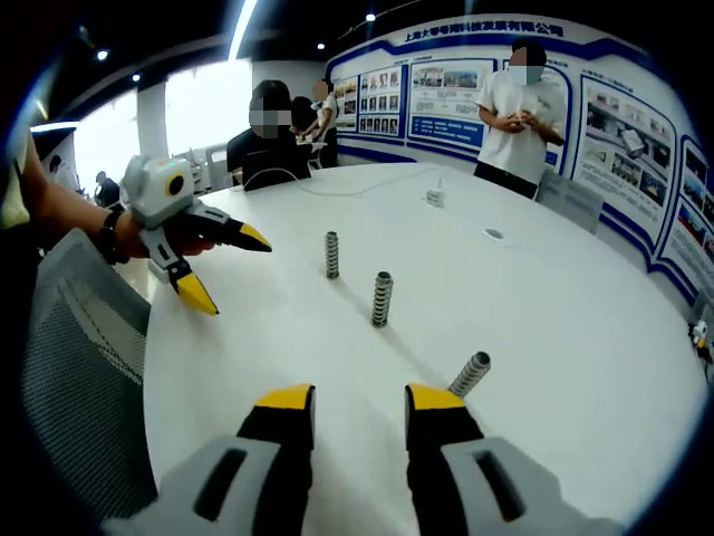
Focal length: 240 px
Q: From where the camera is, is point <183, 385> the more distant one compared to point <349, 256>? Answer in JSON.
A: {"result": false}
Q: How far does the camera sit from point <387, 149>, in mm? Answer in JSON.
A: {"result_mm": 3046}
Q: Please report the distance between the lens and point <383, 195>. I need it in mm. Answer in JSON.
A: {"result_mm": 564}
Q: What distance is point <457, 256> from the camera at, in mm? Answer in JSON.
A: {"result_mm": 342}
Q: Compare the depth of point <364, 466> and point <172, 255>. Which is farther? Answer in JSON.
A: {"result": "point <172, 255>"}
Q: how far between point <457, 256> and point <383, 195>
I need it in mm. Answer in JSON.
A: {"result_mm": 295}
